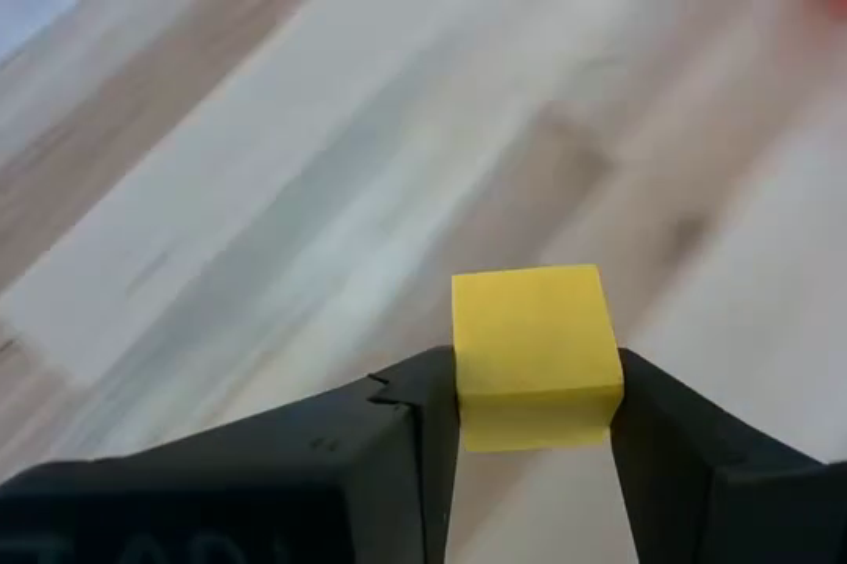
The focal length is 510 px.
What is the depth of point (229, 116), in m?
0.195
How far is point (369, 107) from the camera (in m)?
0.201
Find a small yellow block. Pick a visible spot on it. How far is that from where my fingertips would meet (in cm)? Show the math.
Where the fingertips would meet: pixel (529, 375), depth ≈ 11.0 cm
Small yellow block: pixel (537, 359), depth ≈ 9.7 cm
Ahead = object depth - fingertip depth = 9.7 - 11.0 = -1.3 cm
Right of the fingertips ≈ 0.0 cm
Down from the fingertips ≈ -0.5 cm
Distance = sqrt(ahead^2 + right^2 + down^2) = sqrt((-1.3)^2 + 0.0^2 + (-0.5)^2) = 1.4 cm
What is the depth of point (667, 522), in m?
0.073
